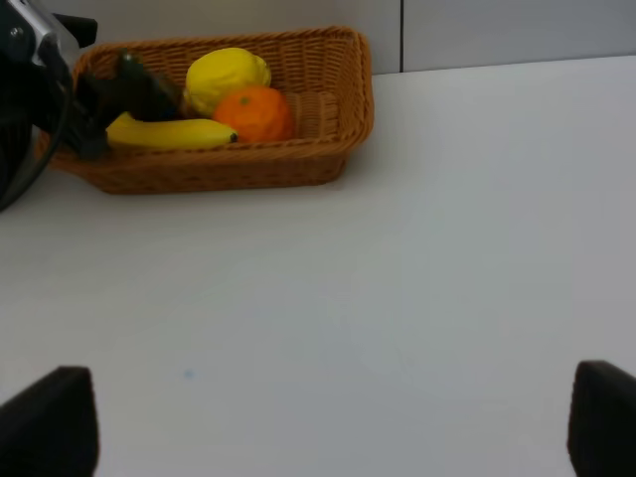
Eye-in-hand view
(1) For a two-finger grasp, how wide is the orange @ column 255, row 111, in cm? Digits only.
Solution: 7.4
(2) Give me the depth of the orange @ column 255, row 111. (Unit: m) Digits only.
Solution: 0.530
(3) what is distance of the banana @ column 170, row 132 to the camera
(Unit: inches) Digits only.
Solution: 21.0
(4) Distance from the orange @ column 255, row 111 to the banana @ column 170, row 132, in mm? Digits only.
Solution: 78
